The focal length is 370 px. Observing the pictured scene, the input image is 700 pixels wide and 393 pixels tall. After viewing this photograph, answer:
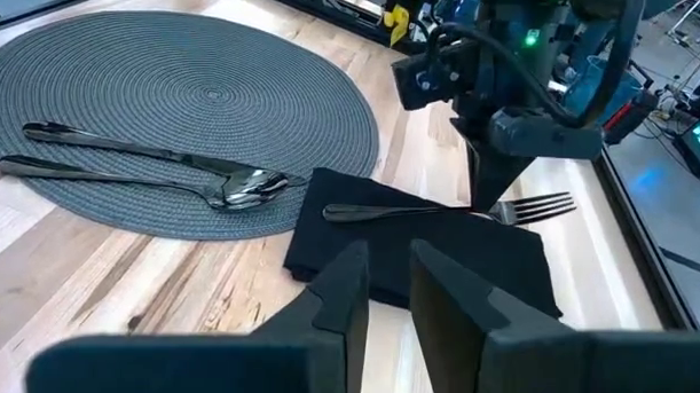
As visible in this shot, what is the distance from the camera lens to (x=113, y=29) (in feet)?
1.410

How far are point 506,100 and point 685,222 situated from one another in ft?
8.864

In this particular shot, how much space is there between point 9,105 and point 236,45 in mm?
256

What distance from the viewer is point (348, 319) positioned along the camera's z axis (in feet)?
0.207

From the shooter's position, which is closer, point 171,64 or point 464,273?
point 464,273

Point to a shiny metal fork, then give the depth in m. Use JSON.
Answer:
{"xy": [447, 209], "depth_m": 0.375}

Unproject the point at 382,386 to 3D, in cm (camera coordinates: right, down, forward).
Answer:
(2.1, 12.5, 24.2)

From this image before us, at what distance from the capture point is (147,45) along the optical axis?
427 mm

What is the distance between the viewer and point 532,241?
38.0 centimetres

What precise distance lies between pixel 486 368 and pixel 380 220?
279 millimetres

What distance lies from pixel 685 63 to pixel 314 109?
15.547 ft

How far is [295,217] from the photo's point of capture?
1.042 feet

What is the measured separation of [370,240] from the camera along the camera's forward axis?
318mm

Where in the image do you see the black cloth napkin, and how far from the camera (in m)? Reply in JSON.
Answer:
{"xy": [478, 253], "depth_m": 0.348}

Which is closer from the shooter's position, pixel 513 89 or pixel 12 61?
pixel 513 89

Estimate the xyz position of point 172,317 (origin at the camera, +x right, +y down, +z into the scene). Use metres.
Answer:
(-0.111, 0.076, 0.232)

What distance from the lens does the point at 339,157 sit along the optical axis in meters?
0.390

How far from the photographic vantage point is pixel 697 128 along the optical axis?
284.1 centimetres

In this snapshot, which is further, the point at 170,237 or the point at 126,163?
the point at 126,163
